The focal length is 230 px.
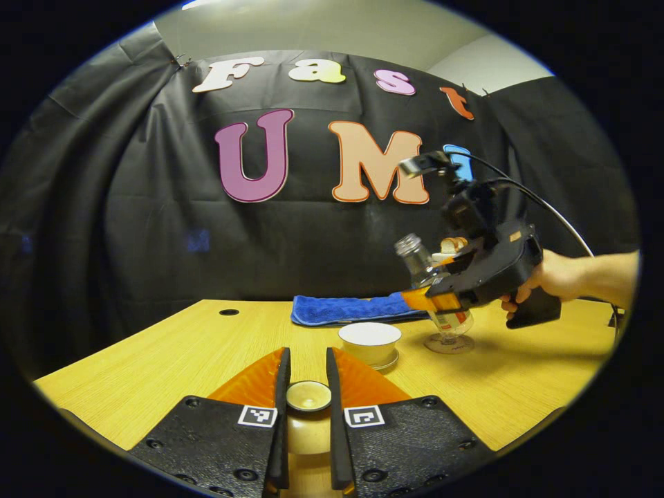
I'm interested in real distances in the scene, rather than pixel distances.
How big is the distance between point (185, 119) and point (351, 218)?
2.402 feet

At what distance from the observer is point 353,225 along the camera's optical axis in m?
0.646

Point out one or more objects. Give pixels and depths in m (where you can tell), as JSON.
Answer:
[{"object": "open teacup", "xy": [370, 343], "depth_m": 0.243}, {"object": "pale wooden table", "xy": [158, 360], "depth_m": 0.204}, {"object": "coaster", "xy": [449, 342], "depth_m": 0.312}, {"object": "teacup lid", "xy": [310, 396]}]

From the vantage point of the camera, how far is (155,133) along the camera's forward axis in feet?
1.562

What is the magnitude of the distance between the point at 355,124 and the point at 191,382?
0.812m

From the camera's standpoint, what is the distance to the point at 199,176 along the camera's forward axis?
575 millimetres

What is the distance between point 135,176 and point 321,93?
70.8 centimetres

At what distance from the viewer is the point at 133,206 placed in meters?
0.459

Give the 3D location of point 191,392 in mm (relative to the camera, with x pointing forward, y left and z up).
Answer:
(158, 151, -183)

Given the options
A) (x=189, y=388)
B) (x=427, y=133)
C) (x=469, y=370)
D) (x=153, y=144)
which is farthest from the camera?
(x=427, y=133)

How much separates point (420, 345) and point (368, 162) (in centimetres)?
56.8

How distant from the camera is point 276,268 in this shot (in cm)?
63.3

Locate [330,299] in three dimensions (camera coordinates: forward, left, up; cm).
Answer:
(56.0, 0.1, -14.7)

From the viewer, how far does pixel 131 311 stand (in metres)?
0.450

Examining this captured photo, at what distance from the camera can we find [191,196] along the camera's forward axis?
1.878 feet

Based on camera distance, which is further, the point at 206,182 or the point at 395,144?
the point at 395,144

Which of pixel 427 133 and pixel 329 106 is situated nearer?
pixel 329 106

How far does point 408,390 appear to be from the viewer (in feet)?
0.644
